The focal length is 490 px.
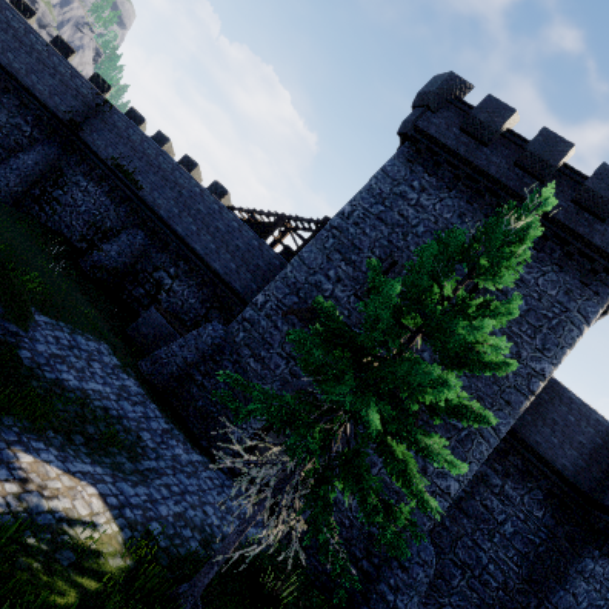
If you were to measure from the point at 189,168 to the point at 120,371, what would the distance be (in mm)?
17507

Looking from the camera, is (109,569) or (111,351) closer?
(109,569)

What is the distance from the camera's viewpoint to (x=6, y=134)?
90.5 feet

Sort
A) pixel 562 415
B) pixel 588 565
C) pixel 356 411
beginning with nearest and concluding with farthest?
pixel 356 411
pixel 588 565
pixel 562 415

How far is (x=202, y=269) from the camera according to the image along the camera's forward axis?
78.6ft

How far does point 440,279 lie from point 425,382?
7.46ft

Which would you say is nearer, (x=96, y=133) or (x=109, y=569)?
(x=109, y=569)

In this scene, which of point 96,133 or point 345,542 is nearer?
point 345,542

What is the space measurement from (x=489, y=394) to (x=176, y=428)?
10.4 metres

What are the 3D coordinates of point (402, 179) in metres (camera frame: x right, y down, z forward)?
(4.00, -5.15, 19.21)

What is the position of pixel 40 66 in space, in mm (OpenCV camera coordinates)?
(-14261, -13055, 26638)

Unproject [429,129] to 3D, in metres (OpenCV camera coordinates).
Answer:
(5.13, -7.15, 18.91)

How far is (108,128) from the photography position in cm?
2746

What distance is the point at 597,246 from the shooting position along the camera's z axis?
53.4ft

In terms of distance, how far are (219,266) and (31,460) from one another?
47.4 ft

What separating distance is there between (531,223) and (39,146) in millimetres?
27224

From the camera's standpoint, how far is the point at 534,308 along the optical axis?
55.3 ft

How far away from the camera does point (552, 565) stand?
57.2 feet

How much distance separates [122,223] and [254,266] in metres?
8.09

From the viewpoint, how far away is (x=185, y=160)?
102ft

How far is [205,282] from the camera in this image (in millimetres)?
23977

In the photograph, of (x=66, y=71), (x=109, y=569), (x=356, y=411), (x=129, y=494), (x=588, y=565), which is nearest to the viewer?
(x=356, y=411)

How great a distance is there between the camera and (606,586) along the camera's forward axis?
545 inches
